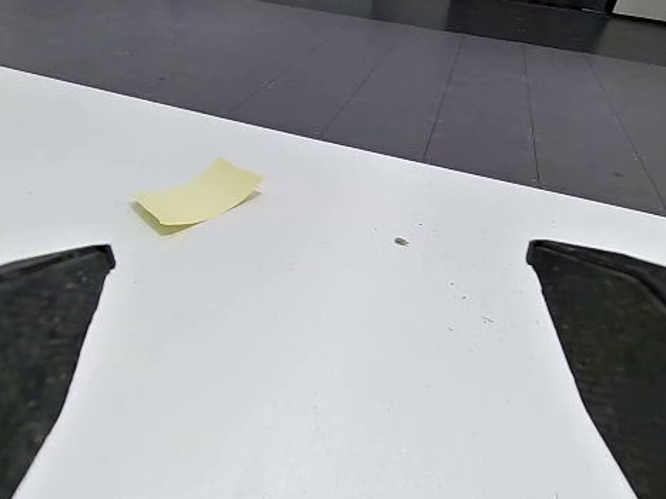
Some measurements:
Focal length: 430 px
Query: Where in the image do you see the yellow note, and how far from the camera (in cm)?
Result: (198, 191), 37.2 centimeters
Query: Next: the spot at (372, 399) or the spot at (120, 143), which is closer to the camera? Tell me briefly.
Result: The spot at (372, 399), I think.
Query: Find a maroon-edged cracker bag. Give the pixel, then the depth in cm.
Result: No maroon-edged cracker bag in view, so I can't say.
